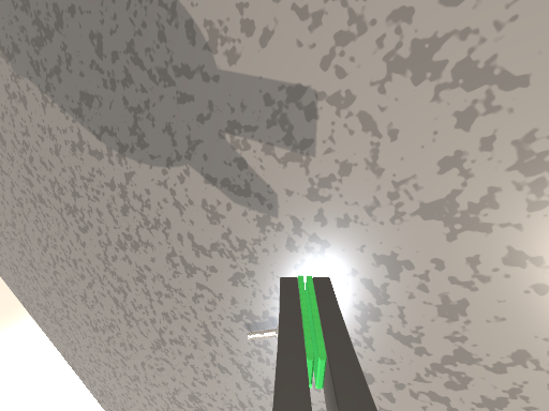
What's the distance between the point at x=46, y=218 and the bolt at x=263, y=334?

~27.8 cm.

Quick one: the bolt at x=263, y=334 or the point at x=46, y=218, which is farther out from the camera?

The point at x=46, y=218.

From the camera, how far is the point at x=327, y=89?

~10.1 cm.

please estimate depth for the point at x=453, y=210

~9.6 cm.

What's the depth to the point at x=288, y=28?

~9.9 cm.

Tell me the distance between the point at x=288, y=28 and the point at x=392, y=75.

~4.6 cm.

